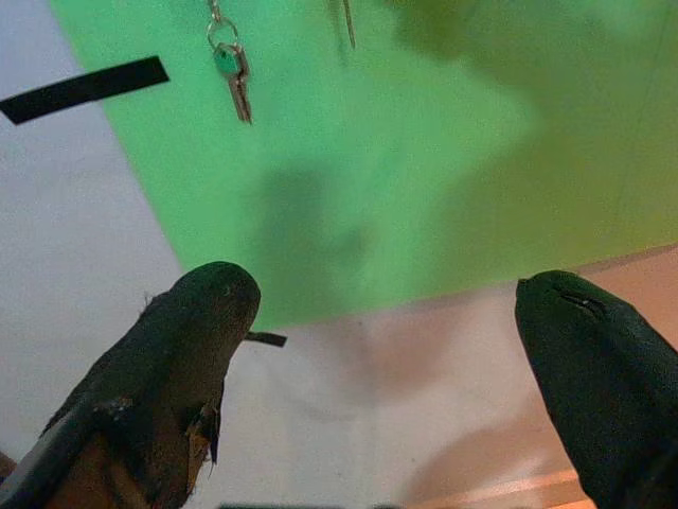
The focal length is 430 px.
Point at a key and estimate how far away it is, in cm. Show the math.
Position in the image: (229, 55)
Edge pixels: (225, 43), (251, 122)
Size in pixels = sqrt((251 - 225)**2 + (122 - 43)**2) = 83 px
Actual size ~ 5.3 cm
Distance = focal length * actual size / size in pixels = 430 * 5.3 / 83 = 27.5 cm
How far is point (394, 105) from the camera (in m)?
0.314
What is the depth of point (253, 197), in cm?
34.6
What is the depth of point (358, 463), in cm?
63.5
